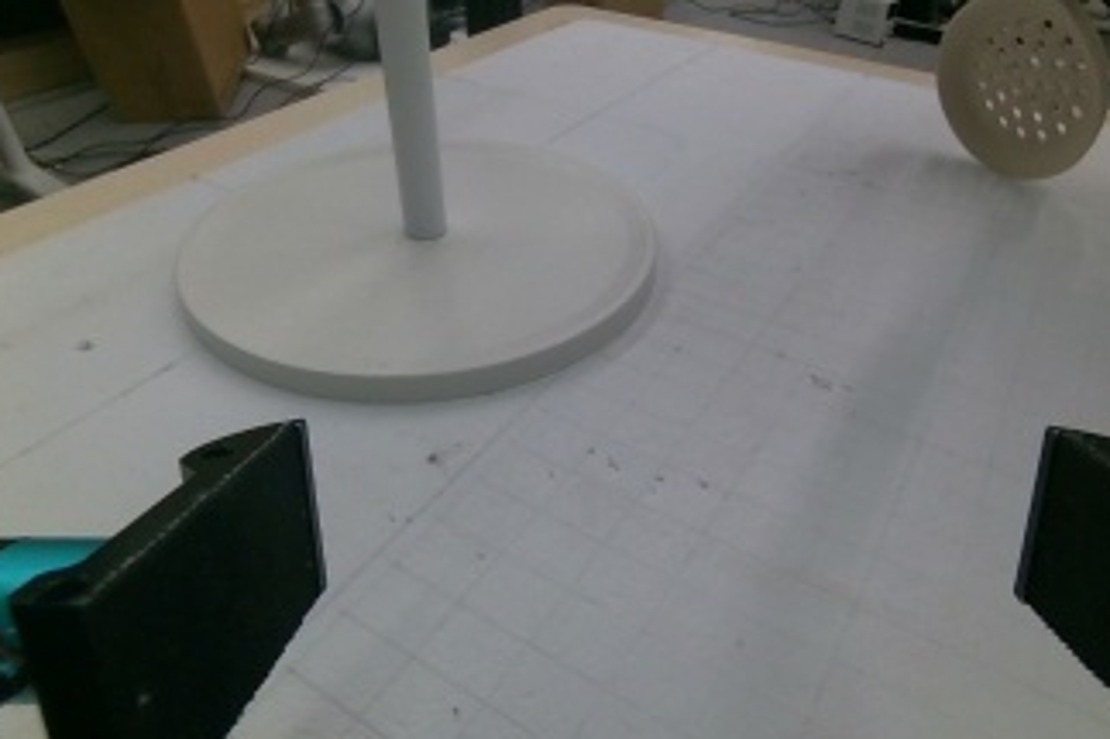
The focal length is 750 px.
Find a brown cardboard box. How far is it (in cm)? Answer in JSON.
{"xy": [163, 46], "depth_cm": 191.1}
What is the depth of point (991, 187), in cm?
42.4
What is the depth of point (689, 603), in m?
0.21
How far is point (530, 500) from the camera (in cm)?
23.7
